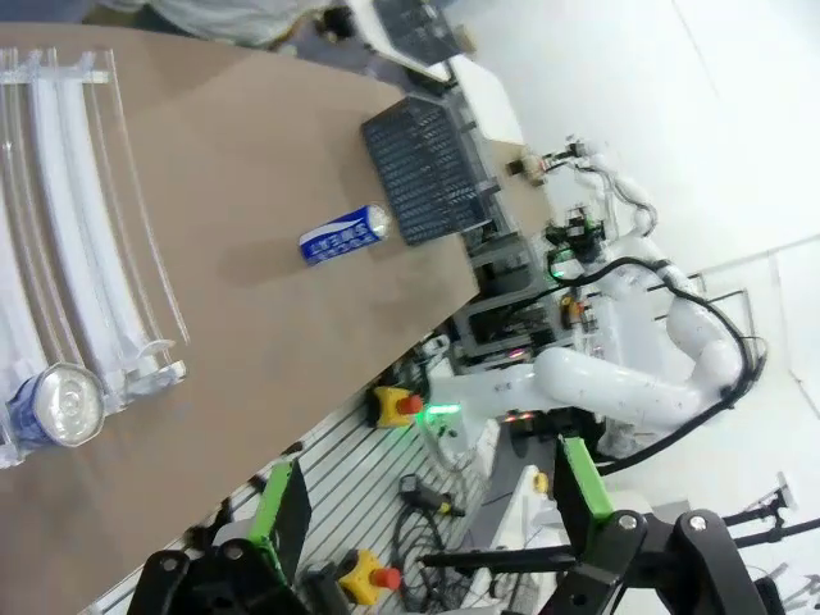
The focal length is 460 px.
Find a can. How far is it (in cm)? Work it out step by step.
Location: (363, 227)
Endpoints: (339, 218), (350, 250)
Apparent span = √((350 - 339)² + (250 - 218)²) = 34 px
Physical span ≈ 5.0 cm
Distance from the camera = focal length × physical span / apparent span = 460 × 5.0 / 34 = 67.6 cm
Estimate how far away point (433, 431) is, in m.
1.083
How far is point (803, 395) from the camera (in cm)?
284.1
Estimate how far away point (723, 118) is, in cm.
303.7
